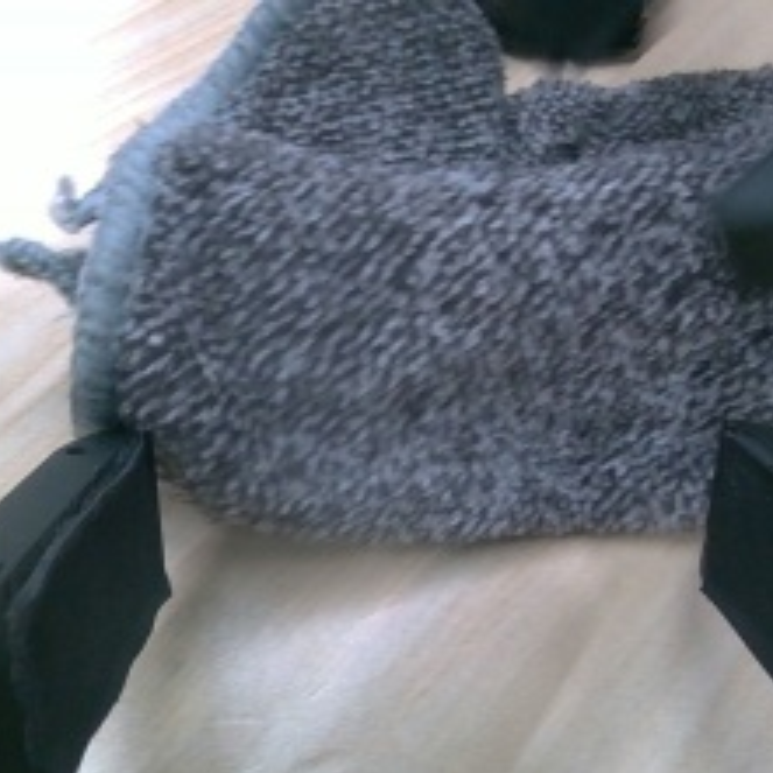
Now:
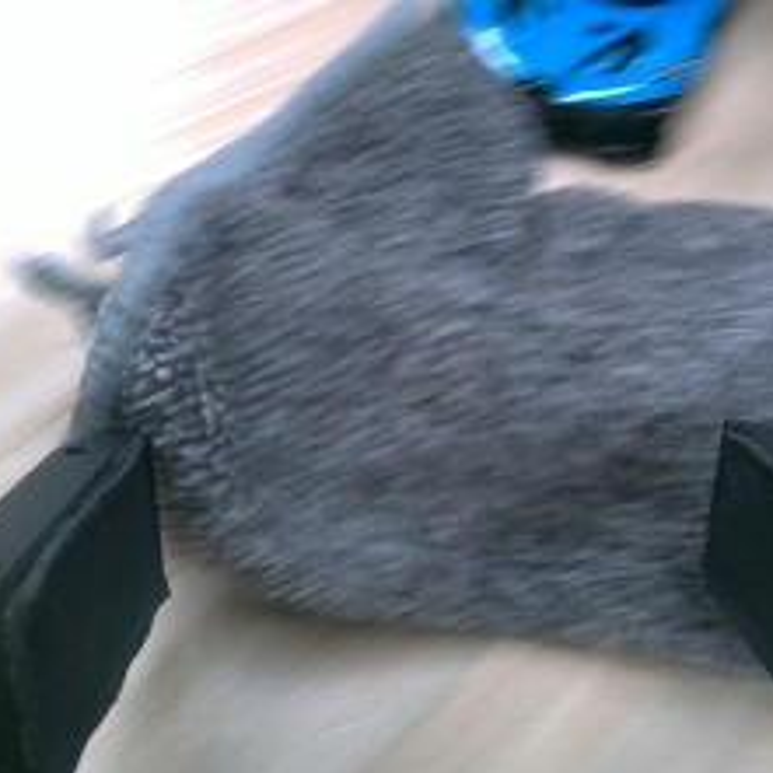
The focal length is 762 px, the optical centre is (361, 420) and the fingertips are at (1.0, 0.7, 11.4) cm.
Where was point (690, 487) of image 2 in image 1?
[730, 346]
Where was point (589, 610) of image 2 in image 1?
[642, 493]
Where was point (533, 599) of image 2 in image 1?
[584, 492]
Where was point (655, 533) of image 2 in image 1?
[694, 402]
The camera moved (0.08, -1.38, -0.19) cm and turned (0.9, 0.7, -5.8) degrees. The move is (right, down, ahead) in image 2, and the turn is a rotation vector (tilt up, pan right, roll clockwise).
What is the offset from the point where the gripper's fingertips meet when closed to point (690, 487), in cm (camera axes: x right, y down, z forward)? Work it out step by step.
In image 1: (730, 346)
Lens distortion: small
With the camera's turn undone = (730, 346) rotated by (-0.9, -0.7, 5.8) degrees = (723, 395)
Shift in y = 395 - 487 = -92 px
Pixels from centre = 395 - 420 = -25 px
Depth = (focal length * move down - pixels from centre * move ahead) / shift = (762 * (-1.38) - (-25) * (-0.19)) / (-92) = (-1051.56 - 4.75) / (-92) = -1056.31 / (-92) = 11.5 cm
Right of the camera = (x - centre x) * depth / focal length = (690 - 361) * 11.5 / 762 = 5.0 cm
Down from the camera = (y - centre y) * depth / focal length = (487 - 420) * 11.5 / 762 = 1.0 cm
From the fingertips = (right, down, depth) - fingertips = (5.0, 1.0, 11.5) - (1.0, 0.7, 11.4) = (4.0, 0.3, 0.1) cm
If I closed now, would that point be between the fingertips? maybe
